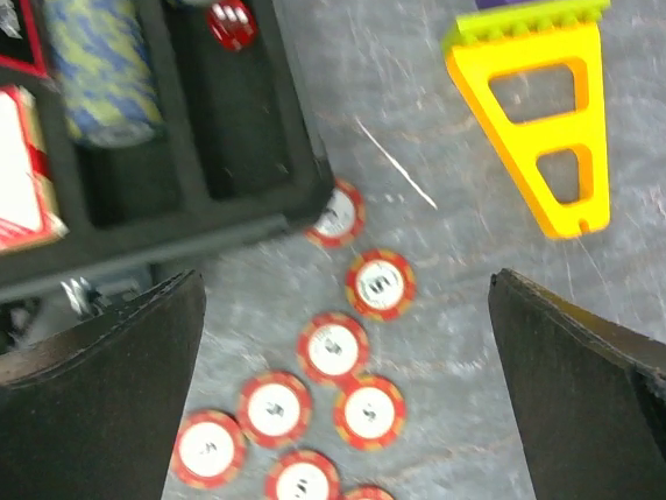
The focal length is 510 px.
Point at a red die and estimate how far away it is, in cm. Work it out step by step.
Position in the image: (228, 15)
Opposite edges: (214, 34), (250, 13)
Size in pixels = sqrt((250 - 214)**2 + (34 - 13)**2) = 42 px
True size ~ 2.1 cm
Distance = focal length * true size / size in pixels = 510 * 2.1 / 42 = 25.5 cm
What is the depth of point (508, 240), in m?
0.300
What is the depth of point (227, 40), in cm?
25.1
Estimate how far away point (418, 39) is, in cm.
30.8
